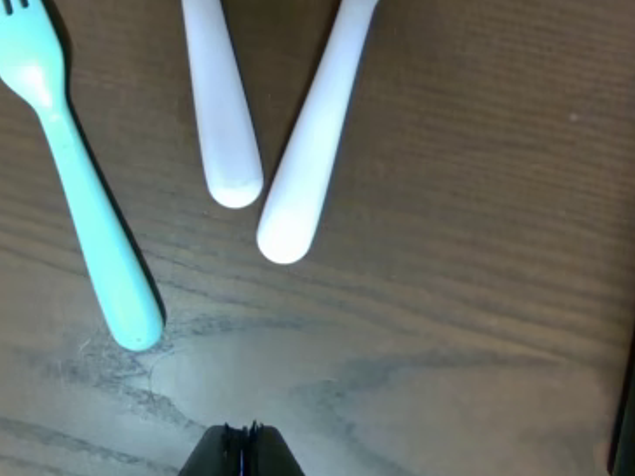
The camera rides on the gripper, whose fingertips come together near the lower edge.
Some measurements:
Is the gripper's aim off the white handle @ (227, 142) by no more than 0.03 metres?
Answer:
yep
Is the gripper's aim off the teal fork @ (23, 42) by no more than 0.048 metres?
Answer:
nope
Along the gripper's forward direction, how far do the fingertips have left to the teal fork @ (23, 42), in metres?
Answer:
approximately 0.149 metres
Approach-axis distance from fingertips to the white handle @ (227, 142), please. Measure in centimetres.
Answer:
approximately 14.2 centimetres
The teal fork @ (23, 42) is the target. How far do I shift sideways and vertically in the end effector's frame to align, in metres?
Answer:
0.077 metres left, 0.051 metres up
